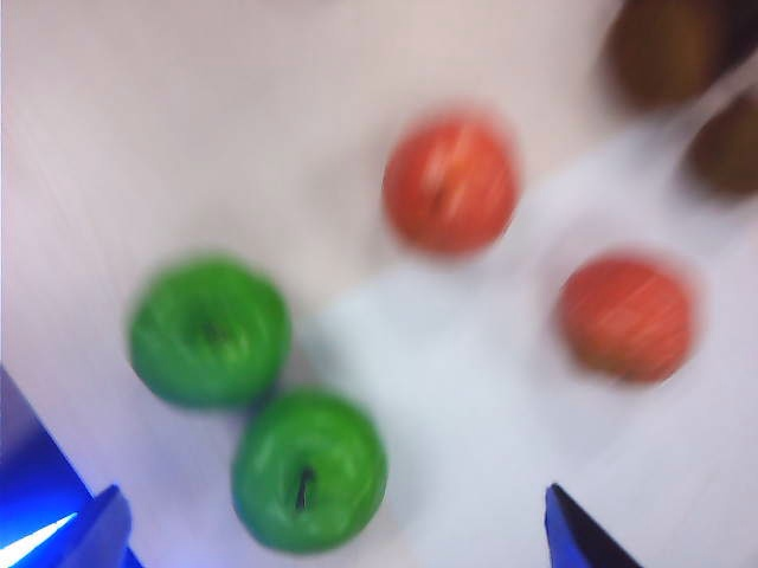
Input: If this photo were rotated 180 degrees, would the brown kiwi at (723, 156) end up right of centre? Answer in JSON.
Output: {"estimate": "no"}
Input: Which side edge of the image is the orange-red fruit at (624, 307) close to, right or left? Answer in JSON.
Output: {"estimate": "right"}
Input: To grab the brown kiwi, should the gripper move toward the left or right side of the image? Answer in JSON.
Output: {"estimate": "right"}
